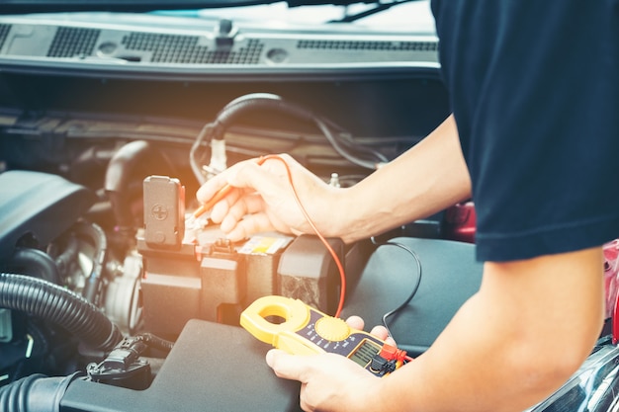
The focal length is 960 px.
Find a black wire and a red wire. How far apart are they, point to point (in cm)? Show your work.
Black wire: pixel (413, 288), depth ≈ 127.6 cm
Red wire: pixel (315, 231), depth ≈ 124.1 cm
Difference in the image plane ≈ 15.1 cm
Depth difference = 127.6 − 124.1 = 3.5 cm
Total distance = √(difference in the image plane² + depth difference²) = √(15.1² + 3.5²) = 15.5 cm
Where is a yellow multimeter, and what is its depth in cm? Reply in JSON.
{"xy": [317, 333], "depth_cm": 109.5}
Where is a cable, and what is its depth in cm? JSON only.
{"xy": [280, 107], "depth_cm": 149.9}
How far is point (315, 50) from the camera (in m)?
1.614
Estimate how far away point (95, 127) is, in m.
1.615
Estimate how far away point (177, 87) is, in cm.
157.9
